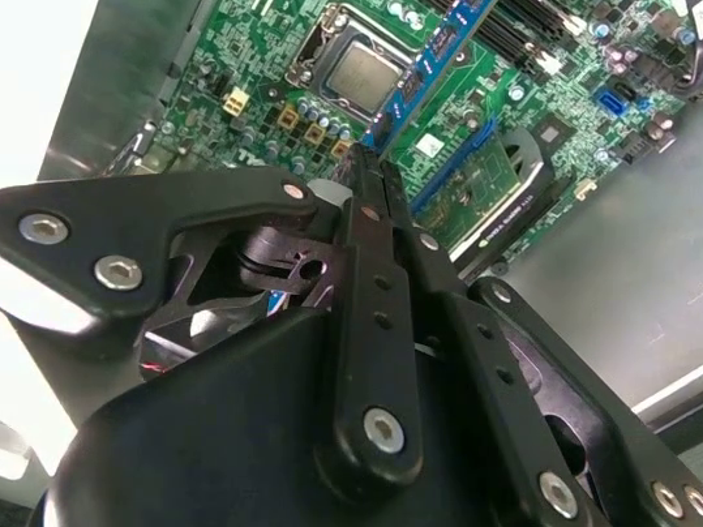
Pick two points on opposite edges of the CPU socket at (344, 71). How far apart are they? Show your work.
Real span ~ 4.9 cm
Endpoints: (326, 100), (375, 23)
Span in pixels = sqrt((375 - 326)**2 + (100 - 23)**2) = 91 px
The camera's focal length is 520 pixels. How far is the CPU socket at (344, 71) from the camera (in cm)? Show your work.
Depth = focal length * real span / span in pixels = 520 * 4.9 / 91 = 28.0 cm
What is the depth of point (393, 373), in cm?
7.5
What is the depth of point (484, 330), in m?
0.097
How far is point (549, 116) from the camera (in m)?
0.292
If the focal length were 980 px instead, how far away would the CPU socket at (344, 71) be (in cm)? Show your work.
Depth = focal length * real span / span in pixels = 980 * 4.9 / 91 = 52.8 cm
